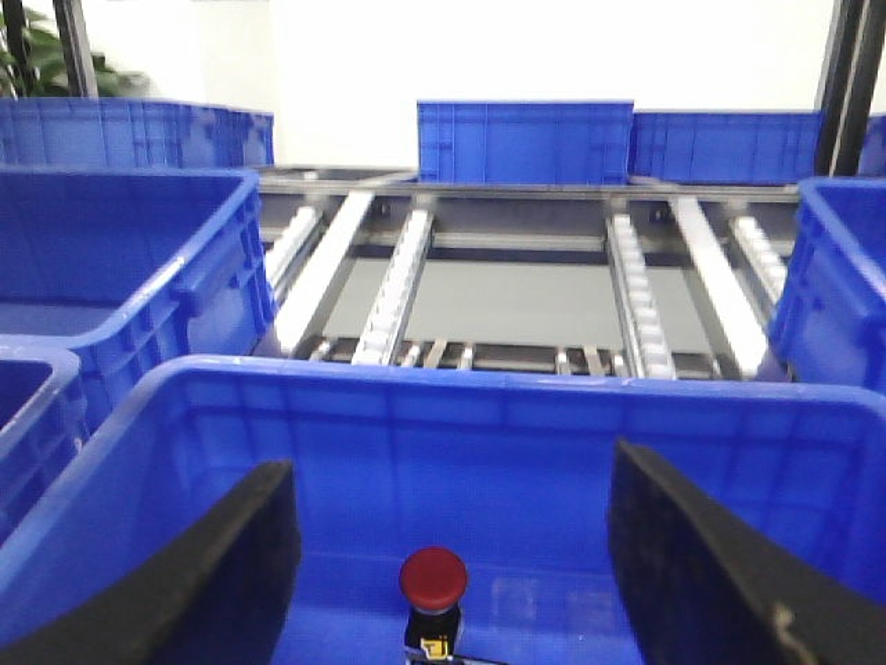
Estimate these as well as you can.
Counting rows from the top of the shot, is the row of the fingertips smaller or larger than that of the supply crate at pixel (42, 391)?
larger
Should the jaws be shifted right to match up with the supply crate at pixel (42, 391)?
no
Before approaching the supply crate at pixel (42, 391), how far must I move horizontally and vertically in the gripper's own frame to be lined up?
left 23.5 cm, down 11.0 cm
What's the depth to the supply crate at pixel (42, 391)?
around 40.0 cm
